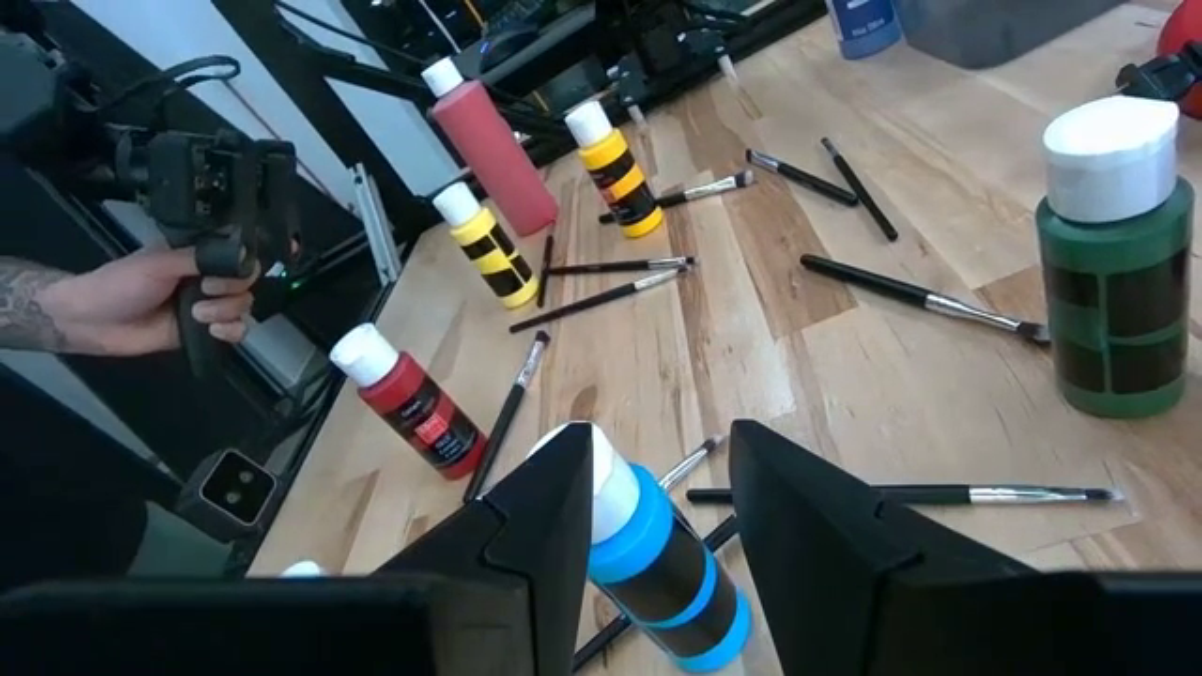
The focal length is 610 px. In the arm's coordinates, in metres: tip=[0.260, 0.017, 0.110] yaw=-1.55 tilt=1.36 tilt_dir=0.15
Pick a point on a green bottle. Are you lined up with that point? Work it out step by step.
Green bottle: pixel (1116, 207)
Going straight down, the gripper lands: below the picture
Gap right in the picture ≈ 0.112 m
Gap up in the picture ≈ 0.070 m
Picture right, in the arm's axes = (cos(yaw), sin(yaw)) = (cos(-1.55), sin(-1.55)) = (0.021, -1.000)
Picture up, in the arm's axes = (-sin(yaw), cos(yaw)) = (1.000, 0.021)
Move = gap right * picture right + gap up * picture up = 0.112 * (0.021, -1.000) + 0.070 * (1.000, 0.021) = (0.072, -0.111) m
Goal = tip + move = (0.260, 0.017) + (0.072, -0.111) = (0.332, -0.094) m
Distance to move = sqrt(0.072^2 + (-0.111)^2) = 0.132 m
Lined up (within 0.02 m)? 0.132 >= 0.02, so no
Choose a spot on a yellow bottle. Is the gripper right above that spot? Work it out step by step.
Yellow bottle: pixel (611, 166)
Going straight down, the gripper lands: below the picture
Gap right in the picture ≈ -0.046 m
Gap up in the picture ≈ 0.347 m
Picture right, in the arm's axes = (cos(yaw), sin(yaw)) = (cos(-1.55), sin(-1.55)) = (0.021, -1.000)
Picture up, in the arm's axes = (-sin(yaw), cos(yaw)) = (1.000, 0.021)
Move = gap right * picture right + gap up * picture up = -0.046 * (0.021, -1.000) + 0.347 * (1.000, 0.021) = (0.346, 0.053) m
Goal = tip + move = (0.260, 0.017) + (0.346, 0.053) = (0.606, 0.070) m
Distance to move = sqrt(0.346^2 + 0.053^2) = 0.350 m
Lined up (within 0.02 m)? 0.350 >= 0.02, so no
